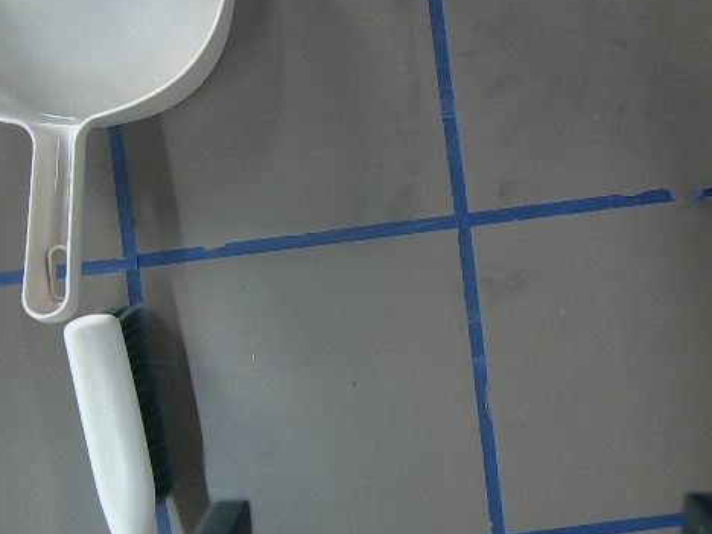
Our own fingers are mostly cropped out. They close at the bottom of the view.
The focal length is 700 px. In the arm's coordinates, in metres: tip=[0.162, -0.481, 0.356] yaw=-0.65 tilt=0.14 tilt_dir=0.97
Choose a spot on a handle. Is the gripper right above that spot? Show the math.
Handle: at (54, 227)
Going straight down, the gripper lands at: (433, 356)
Error right in the picture: about -0.250 m
Error up in the picture: about 0.095 m
Picture right, in the arm's axes = (cos(yaw), sin(yaw)) = (cos(-0.65), sin(-0.65)) = (0.796, -0.605)
Picture up, in the arm's axes = (-sin(yaw), cos(yaw)) = (0.605, 0.796)
Move = error right * picture right + error up * picture up = -0.250 * (0.796, -0.605) + 0.095 * (0.605, 0.796) = (-0.142, 0.227) m
Goal = tip + move = (0.162, -0.481) + (-0.142, 0.227) = (0.020, -0.254) m
Length of the move = sqrt((-0.142)^2 + 0.227^2) = 0.268 m
Lined up (within 0.02 m)? 0.268 >= 0.02, so no
